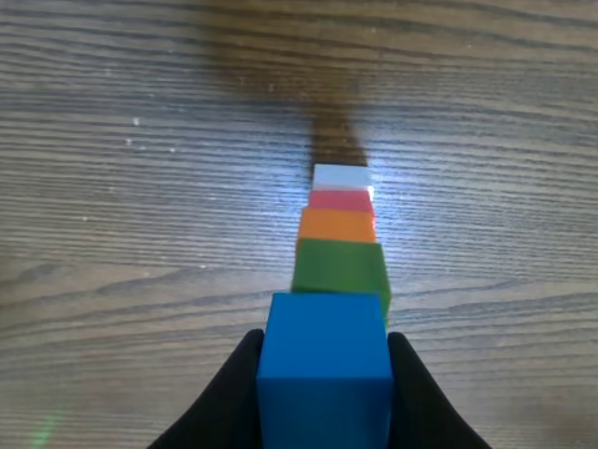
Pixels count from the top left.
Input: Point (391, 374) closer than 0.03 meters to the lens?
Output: No
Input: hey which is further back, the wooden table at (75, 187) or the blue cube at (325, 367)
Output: The wooden table
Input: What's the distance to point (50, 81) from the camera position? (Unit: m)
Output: 0.188 meters
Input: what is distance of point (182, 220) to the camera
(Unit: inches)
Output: 8.4 inches
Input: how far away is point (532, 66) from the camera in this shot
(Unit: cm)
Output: 16.9 centimeters
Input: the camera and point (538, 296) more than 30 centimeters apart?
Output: No
